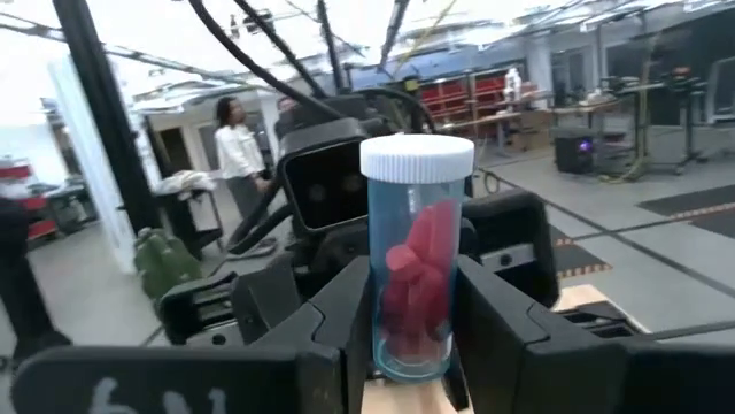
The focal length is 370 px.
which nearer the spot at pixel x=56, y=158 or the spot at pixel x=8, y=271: the spot at pixel x=8, y=271
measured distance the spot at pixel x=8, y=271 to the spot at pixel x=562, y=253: 10.2 ft
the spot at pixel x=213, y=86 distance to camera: 15.5 ft
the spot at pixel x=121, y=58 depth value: 14.1 ft
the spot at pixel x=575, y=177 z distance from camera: 15.8 ft
